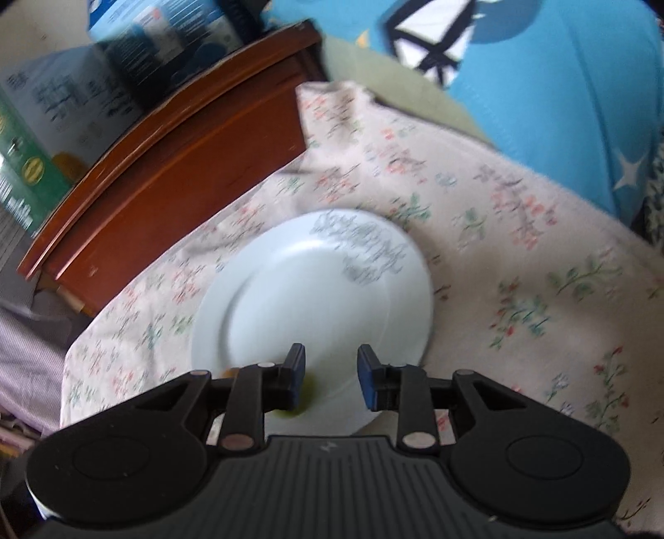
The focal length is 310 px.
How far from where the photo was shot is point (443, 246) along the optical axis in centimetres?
22.4

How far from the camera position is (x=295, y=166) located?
1.166ft

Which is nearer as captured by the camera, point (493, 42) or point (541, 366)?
point (493, 42)

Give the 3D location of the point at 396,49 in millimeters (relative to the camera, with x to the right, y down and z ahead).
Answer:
(43, -146, 153)

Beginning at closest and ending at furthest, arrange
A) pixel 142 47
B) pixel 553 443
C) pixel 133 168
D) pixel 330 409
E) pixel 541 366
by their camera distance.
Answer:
pixel 553 443 < pixel 541 366 < pixel 330 409 < pixel 133 168 < pixel 142 47

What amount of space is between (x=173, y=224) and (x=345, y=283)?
250 mm

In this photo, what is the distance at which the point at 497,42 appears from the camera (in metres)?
0.086

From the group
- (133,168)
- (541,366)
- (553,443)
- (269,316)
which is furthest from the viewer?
(133,168)

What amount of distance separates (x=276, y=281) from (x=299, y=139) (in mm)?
183

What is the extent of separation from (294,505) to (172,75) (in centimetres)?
59.4

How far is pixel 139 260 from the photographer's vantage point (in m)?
0.364

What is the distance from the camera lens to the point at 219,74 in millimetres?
244

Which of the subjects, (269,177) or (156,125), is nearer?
(156,125)

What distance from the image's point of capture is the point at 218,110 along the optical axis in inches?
11.11

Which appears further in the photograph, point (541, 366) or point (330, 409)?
point (330, 409)

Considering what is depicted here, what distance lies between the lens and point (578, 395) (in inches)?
4.90

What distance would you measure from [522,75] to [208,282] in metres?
0.322

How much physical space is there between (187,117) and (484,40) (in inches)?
11.01

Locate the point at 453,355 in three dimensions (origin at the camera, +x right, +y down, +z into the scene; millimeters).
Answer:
(77, 47, 175)

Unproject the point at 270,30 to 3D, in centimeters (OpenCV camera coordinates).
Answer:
(-8.9, -38.7, 35.8)

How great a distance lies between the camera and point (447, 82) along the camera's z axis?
0.432 feet

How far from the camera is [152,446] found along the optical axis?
0.049 metres
